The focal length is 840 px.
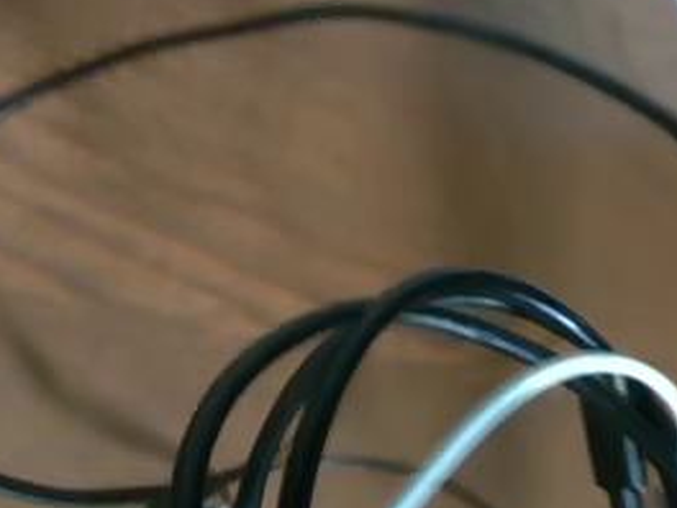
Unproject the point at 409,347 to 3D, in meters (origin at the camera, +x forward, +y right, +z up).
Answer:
(0.467, 0.041, -0.053)

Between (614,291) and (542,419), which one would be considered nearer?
(542,419)

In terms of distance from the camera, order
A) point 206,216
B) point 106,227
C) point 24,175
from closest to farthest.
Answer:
point 24,175 < point 106,227 < point 206,216

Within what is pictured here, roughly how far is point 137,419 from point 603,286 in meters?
0.410

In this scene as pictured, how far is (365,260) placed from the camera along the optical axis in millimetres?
436

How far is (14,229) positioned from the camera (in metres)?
0.307

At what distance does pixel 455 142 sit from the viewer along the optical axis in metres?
0.482

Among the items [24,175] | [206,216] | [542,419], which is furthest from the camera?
[542,419]

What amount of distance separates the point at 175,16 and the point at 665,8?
1.578 ft

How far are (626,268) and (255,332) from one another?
39.0 cm

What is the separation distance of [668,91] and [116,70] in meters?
0.519

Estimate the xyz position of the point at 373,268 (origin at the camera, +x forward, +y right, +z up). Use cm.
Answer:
(44.1, 1.9, -0.8)

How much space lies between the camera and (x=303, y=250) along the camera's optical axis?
406 millimetres

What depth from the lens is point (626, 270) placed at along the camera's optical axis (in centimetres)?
66.3

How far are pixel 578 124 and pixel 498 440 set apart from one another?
23.0cm

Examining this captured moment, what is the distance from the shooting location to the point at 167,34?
345 mm

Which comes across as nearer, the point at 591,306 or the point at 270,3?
the point at 270,3

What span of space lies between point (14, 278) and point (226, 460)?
127mm

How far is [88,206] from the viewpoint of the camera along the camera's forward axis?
326 mm

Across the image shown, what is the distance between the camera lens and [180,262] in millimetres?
356

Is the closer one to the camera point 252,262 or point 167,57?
point 167,57

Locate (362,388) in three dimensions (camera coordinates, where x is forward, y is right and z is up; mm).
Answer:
(442, 14, -72)

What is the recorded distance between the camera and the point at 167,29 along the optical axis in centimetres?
34.5
